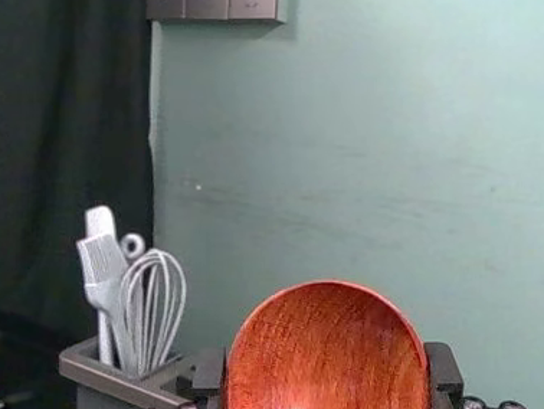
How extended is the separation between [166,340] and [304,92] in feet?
1.90

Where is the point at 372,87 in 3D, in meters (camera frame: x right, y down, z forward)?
(0.153, -0.179, 0.851)

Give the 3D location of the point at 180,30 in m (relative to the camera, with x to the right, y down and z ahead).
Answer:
(-0.163, -0.310, 0.994)

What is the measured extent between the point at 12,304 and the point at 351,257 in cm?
56.6

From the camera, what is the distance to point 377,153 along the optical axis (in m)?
0.86

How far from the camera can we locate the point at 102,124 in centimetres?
98.9

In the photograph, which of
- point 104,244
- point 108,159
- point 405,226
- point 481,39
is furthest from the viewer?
point 108,159

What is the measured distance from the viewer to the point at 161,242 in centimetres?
108.1

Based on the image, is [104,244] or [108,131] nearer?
[104,244]

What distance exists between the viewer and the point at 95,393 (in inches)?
16.07

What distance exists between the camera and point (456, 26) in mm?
779

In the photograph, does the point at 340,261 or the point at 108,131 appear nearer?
the point at 340,261

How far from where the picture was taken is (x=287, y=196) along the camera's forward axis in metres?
0.95

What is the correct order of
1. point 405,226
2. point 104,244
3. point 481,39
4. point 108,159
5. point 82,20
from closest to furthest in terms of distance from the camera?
point 104,244 < point 481,39 < point 405,226 < point 82,20 < point 108,159

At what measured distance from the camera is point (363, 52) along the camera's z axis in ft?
2.79

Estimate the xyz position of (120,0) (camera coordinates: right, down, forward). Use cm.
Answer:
(-26.3, -35.3, 95.9)

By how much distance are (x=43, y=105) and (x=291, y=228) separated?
453 mm

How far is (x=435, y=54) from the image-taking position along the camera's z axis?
0.80 meters

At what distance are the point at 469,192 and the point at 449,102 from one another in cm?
13.2

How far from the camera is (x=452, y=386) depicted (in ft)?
0.49

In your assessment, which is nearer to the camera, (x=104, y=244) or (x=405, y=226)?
(x=104, y=244)

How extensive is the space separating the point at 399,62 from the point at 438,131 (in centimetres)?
11.8

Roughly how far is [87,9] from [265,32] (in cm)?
30.4
